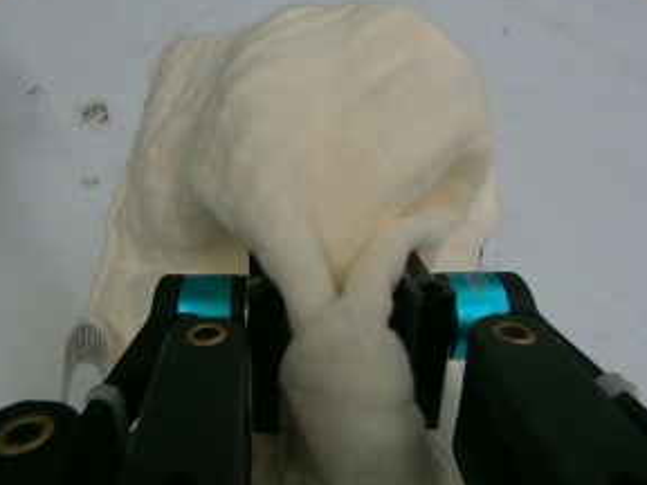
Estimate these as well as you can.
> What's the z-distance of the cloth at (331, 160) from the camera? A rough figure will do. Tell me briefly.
From the viewpoint of this photo, the cloth at (331, 160) is 0.10 m away.
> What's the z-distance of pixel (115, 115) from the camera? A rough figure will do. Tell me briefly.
From the viewpoint of this photo, pixel (115, 115) is 0.29 m away.
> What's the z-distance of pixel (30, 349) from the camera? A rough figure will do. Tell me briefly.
From the viewpoint of this photo, pixel (30, 349) is 0.21 m away.
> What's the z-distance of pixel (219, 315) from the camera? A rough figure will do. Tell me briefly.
From the viewpoint of this photo, pixel (219, 315) is 0.08 m away.
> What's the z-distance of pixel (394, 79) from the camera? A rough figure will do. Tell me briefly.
From the viewpoint of this photo, pixel (394, 79) is 0.10 m away.
